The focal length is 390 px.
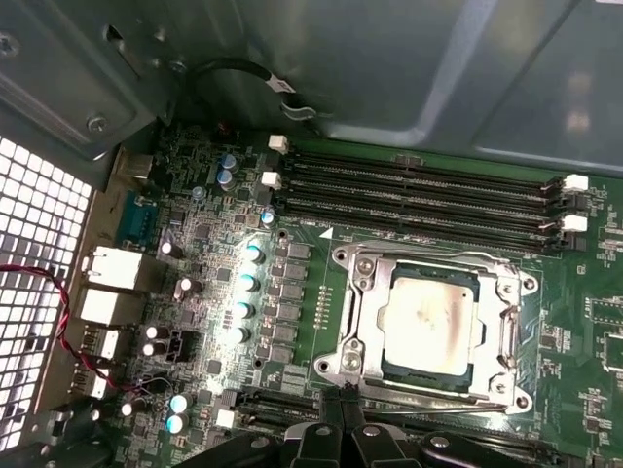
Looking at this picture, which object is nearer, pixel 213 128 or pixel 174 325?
pixel 174 325

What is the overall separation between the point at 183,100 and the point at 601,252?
22.4cm

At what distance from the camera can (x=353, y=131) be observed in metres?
0.210

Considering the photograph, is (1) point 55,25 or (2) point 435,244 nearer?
(1) point 55,25

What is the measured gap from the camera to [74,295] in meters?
0.171

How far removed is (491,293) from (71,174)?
196mm

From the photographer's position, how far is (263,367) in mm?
191

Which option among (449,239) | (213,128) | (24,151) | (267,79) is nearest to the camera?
(24,151)

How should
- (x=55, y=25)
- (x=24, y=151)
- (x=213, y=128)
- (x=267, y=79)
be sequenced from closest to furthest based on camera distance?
(x=55, y=25) → (x=24, y=151) → (x=267, y=79) → (x=213, y=128)

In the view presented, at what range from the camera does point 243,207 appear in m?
0.208

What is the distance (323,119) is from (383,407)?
0.147m

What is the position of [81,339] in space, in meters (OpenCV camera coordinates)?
(-0.109, 0.048, 0.182)

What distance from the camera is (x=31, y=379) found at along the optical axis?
156 millimetres

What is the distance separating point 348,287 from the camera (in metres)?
0.193

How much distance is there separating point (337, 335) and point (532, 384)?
0.095 meters

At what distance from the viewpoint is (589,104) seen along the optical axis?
151 millimetres

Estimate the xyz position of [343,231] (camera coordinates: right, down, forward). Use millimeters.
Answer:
(17, -4, 202)

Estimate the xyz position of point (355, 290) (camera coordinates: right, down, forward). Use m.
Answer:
(0.023, 0.025, 0.190)

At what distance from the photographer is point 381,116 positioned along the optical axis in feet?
0.629

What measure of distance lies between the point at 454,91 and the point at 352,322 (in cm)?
11.2

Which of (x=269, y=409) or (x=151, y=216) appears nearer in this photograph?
(x=269, y=409)

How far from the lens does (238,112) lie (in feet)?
0.663

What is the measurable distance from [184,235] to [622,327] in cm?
22.4
